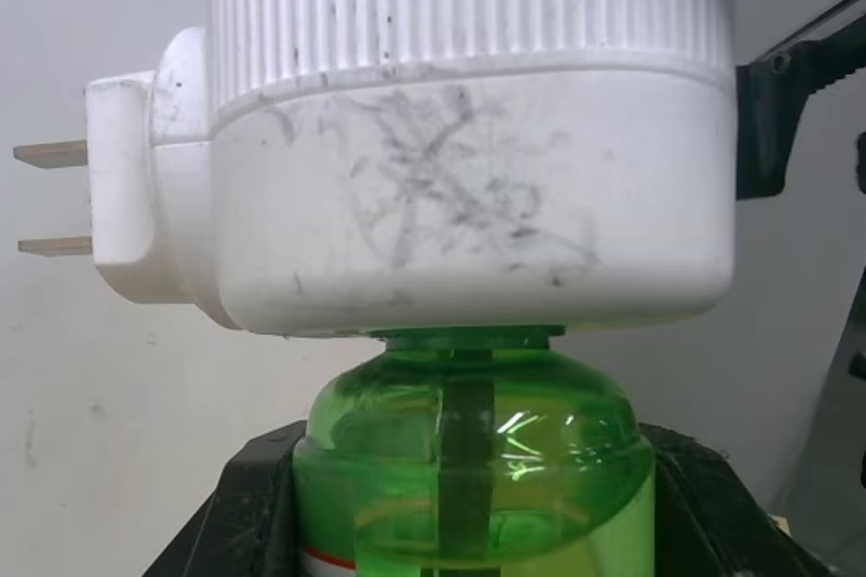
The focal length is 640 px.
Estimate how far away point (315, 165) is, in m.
0.056
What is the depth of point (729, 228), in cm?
6.1
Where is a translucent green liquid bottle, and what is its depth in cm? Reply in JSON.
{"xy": [508, 425], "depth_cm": 6.4}
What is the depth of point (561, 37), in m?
0.053
